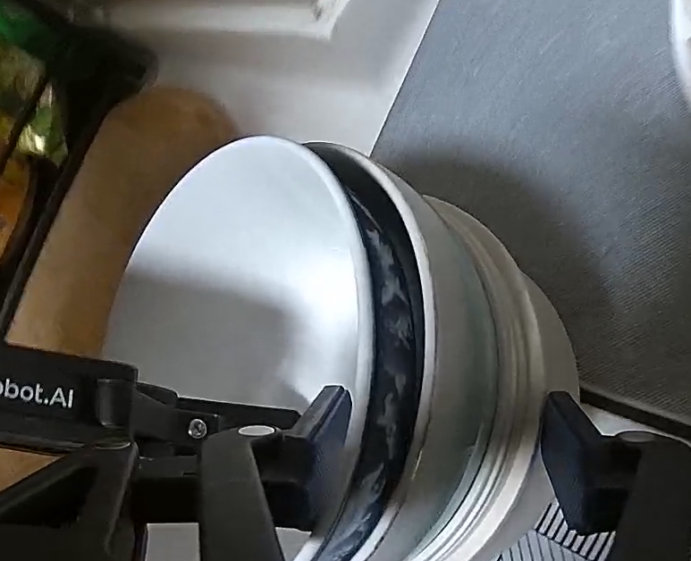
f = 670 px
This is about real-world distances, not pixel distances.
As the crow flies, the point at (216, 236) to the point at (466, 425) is 9.2 cm.
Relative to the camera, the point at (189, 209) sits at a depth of 18.6 cm.
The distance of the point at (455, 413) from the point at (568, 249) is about 12.5 cm.
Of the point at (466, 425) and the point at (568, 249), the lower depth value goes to the point at (466, 425).
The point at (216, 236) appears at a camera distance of 18.9 cm.
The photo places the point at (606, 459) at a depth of 9.1 cm.
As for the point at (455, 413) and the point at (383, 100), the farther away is the point at (383, 100).
